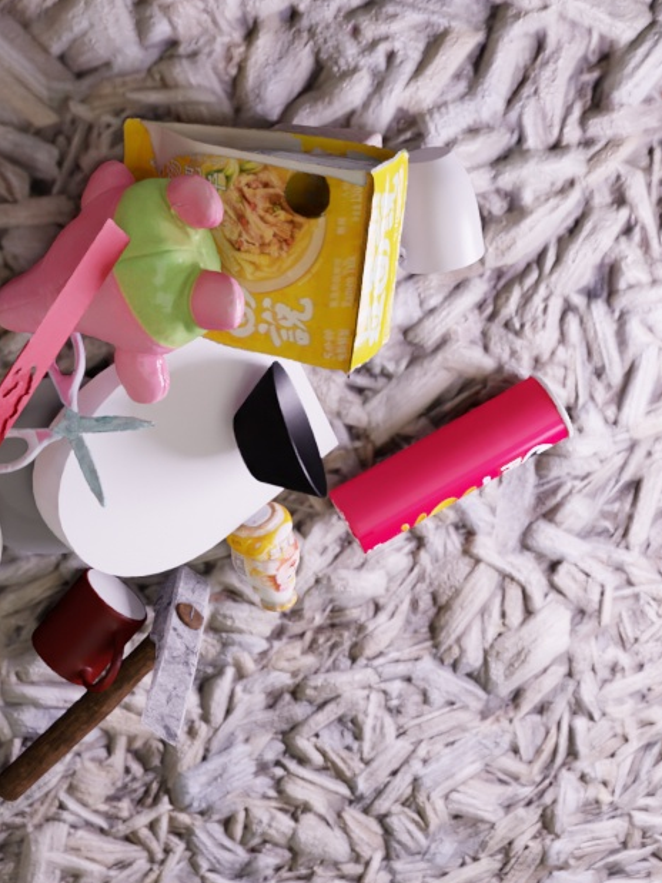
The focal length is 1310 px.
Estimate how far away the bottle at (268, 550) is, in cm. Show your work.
Edge pixels: (272, 501), (272, 611)
Real span across the view: about 10.2 cm
Span in pixels = 611 - 501 = 110 px
Depth = focal length * real span / span in pixels = 1310 * 10.2 / 110 = 121.5 cm
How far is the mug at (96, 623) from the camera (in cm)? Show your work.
Edge pixels: (117, 578), (59, 676)
Real span across the view: about 10.4 cm
Span in pixels = sqrt((117 - 59)^2 + (676 - 578)^2) = 114 px
Depth = focal length * real span / span in pixels = 1310 * 10.4 / 114 = 119.5 cm
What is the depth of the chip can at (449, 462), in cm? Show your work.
Edge pixels: (347, 522), (556, 402)
Real span across the view: about 22.3 cm
Span in pixels = sqrt((556 - 347)^2 + (522 - 402)^2) = 241 px
Depth = focal length * real span / span in pixels = 1310 * 22.3 / 241 = 121.2 cm
